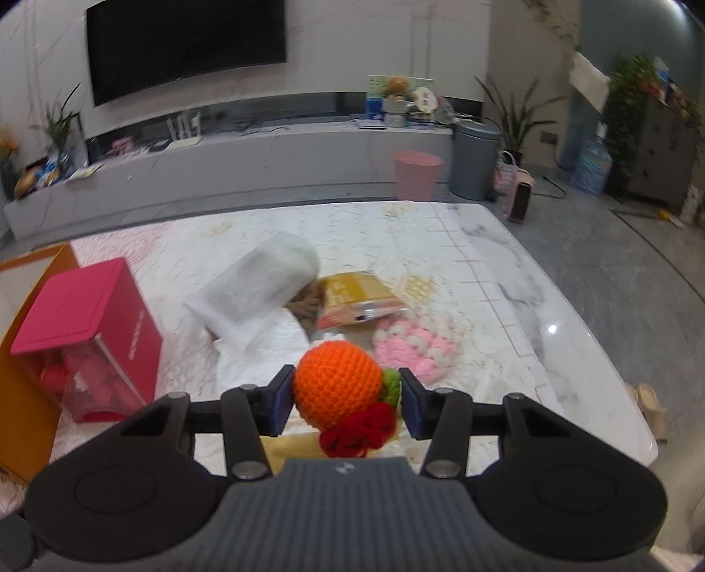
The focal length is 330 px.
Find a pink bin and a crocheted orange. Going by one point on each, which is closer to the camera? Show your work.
Pink bin: pixel (417, 174), depth ~ 133.3 cm
Crocheted orange: pixel (337, 391), depth ~ 10.9 cm
Depths: 10.9 < 133.3
Closer to the camera: crocheted orange
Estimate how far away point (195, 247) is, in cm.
48.4
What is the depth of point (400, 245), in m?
0.481
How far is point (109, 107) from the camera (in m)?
1.346
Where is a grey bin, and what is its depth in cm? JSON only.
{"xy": [476, 159], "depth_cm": 143.9}
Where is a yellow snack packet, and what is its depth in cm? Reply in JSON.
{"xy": [356, 299], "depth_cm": 31.2}
